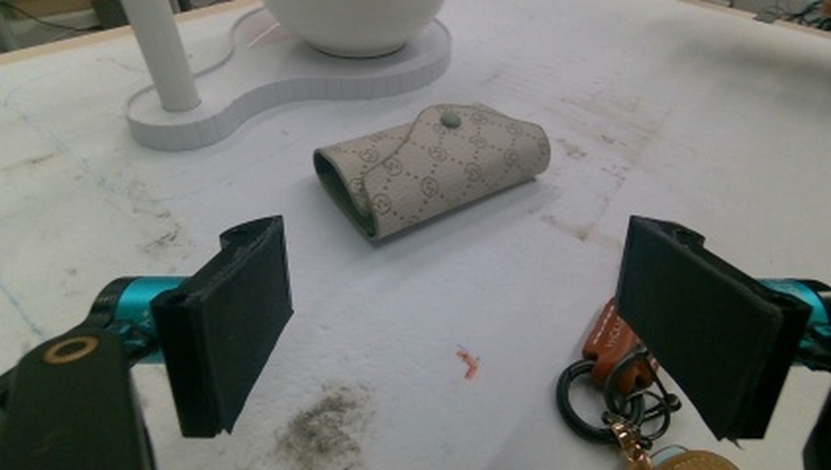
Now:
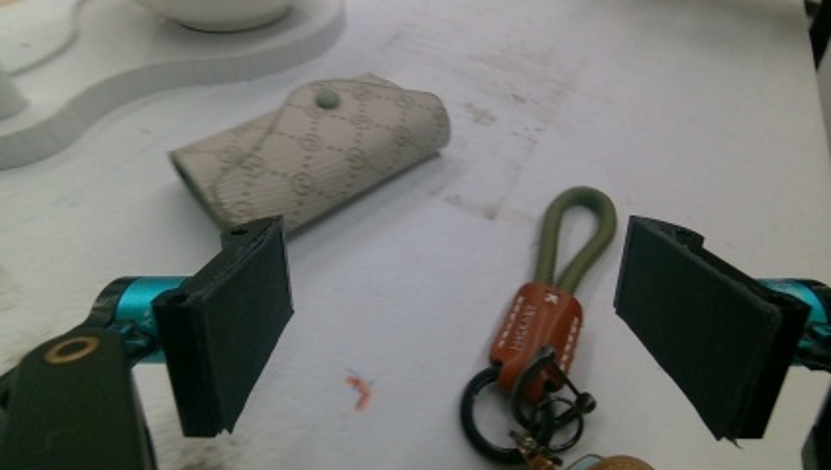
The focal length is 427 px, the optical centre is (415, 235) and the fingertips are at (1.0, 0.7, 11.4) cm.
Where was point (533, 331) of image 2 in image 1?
[624, 334]
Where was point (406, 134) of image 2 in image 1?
[514, 156]
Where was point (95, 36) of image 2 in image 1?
[247, 52]
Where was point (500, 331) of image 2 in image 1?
[593, 332]
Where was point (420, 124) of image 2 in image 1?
[526, 150]
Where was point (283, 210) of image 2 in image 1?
[410, 206]
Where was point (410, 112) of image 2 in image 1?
[519, 139]
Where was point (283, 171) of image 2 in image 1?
[415, 174]
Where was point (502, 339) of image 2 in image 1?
[596, 338]
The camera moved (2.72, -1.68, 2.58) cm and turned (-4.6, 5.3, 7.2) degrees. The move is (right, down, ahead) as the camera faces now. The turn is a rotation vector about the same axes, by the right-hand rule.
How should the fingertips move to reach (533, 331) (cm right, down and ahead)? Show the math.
Match in image 1: (624, 334)
Lens distortion: small
With the camera's turn undone = (624, 334) rotated by (4.6, -5.3, -7.2) degrees = (583, 272)
Shift in y = 272 - 331 = -59 px
Pixels from centre = 272 - 235 = 37 px
Depth = (focal length * move down - pixels from centre * move ahead) / shift = (427 * (-1.68) - 37 * 2.58) / (-59) = (-717.36 - 95.46) / (-59) = -812.82 / (-59) = 13.8 cm
Right of the camera = (x - centre x) * depth / focal length = (533 - 415) * 13.8 / 427 = 3.8 cm
Down from the camera = (y - centre y) * depth / focal length = (331 - 235) * 13.8 / 427 = 3.1 cm
From the fingertips = (right, down, depth) - fingertips = (3.8, 3.1, 13.8) - (1.0, 0.7, 11.4) = (2.8, 2.4, 2.4) cm
Between the fingers? no
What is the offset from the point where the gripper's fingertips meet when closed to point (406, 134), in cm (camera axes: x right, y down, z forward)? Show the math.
Match in image 1: (514, 156)
Lens distortion: small
With the camera's turn undone = (514, 156) rotated by (4.6, -5.3, -7.2) degrees = (462, 112)
Shift in x = 462 - 406 = 56 px
Pixels from centre = 462 - 415 = 47 px
Depth = (focal length * move right - pixels from centre * move ahead) / shift = (427 * 2.72 - 47 * 2.58) / 56 = (1161.44 - 121.26) / 56 = 1040.18 / 56 = 18.6 cm
Right of the camera = (x - centre x) * depth / focal length = (406 - 415) * 18.6 / 427 = -0.4 cm
Down from the camera = (y - centre y) * depth / focal length = (134 - 235) * 18.6 / 427 = -4.4 cm
From the fingertips = (right, down, depth) - fingertips = (-0.4, -4.4, 18.6) - (1.0, 0.7, 11.4) = (-1.4, -5.1, 7.2) cm
Between the fingers? no
